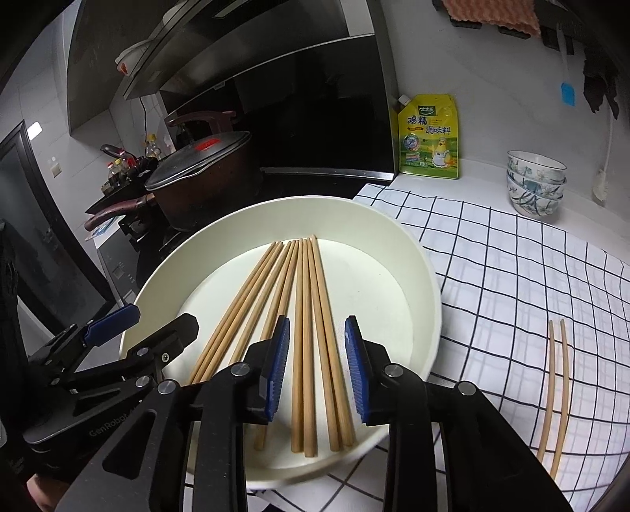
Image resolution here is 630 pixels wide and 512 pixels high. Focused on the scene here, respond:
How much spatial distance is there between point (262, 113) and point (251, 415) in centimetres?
61.7

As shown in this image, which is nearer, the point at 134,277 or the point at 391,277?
the point at 391,277

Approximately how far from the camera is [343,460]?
88 mm

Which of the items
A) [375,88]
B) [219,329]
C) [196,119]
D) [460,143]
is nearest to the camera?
[219,329]

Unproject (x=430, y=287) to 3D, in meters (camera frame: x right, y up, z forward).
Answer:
(0.079, -0.013, 0.154)

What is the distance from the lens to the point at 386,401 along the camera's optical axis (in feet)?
0.23

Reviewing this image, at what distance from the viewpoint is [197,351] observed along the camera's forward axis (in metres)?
0.22

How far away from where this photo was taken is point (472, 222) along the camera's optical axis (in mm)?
292

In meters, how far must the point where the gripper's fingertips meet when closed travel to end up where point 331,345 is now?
0.07

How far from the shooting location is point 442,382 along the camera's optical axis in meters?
0.17

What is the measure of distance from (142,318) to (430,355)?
10.48 inches

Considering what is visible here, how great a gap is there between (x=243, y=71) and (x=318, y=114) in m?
0.24

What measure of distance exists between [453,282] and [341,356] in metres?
0.15

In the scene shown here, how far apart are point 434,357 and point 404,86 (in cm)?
49.3

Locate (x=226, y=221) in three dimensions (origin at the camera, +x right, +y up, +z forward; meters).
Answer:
(-0.113, 0.059, 0.287)

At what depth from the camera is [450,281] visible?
24.4 cm

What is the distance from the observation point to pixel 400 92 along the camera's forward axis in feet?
1.22

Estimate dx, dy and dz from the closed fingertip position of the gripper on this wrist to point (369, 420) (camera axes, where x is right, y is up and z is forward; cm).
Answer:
(1.6, -1.3, -6.2)

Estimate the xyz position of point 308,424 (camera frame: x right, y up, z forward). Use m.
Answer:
(-0.006, -0.112, 0.149)

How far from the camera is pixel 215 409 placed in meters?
0.06

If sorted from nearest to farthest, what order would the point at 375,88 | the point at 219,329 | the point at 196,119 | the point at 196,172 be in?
the point at 219,329, the point at 196,172, the point at 196,119, the point at 375,88

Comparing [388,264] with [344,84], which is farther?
[344,84]

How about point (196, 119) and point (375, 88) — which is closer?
point (196, 119)

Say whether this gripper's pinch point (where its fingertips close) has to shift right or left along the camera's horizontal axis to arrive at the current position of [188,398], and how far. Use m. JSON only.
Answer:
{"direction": "left", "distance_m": 0.046}

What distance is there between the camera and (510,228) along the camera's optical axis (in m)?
0.26

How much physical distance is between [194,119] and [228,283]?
0.27 meters

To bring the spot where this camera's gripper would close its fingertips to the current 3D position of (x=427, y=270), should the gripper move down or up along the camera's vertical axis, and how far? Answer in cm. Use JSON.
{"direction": "up", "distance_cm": 3.5}
